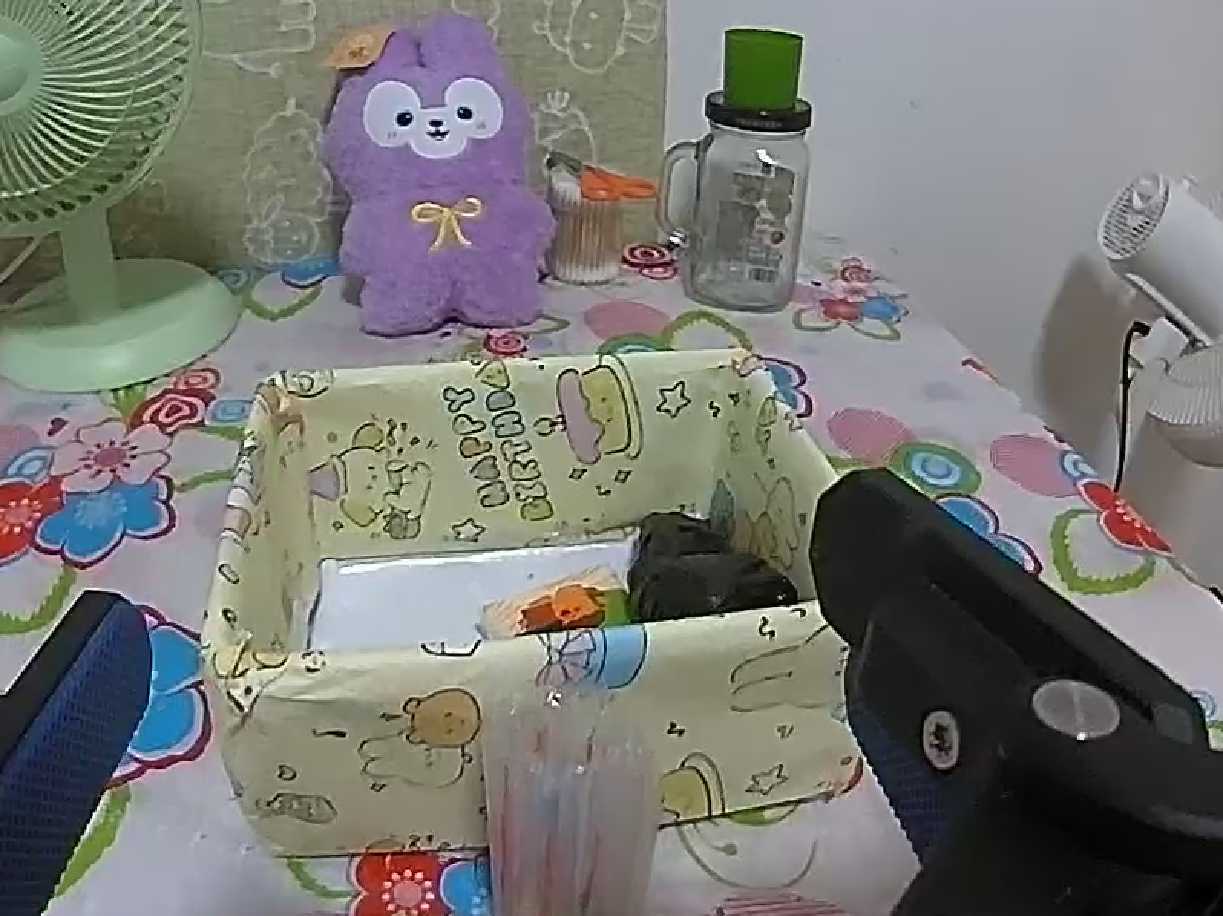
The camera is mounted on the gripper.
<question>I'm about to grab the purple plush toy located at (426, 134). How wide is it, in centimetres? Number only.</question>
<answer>11.9</answer>
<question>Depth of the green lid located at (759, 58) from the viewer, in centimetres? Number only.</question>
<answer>56.4</answer>
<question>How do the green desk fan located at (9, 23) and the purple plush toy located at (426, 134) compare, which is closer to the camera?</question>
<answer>green desk fan</answer>
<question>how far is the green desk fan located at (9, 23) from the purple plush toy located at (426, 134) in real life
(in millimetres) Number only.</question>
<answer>275</answer>
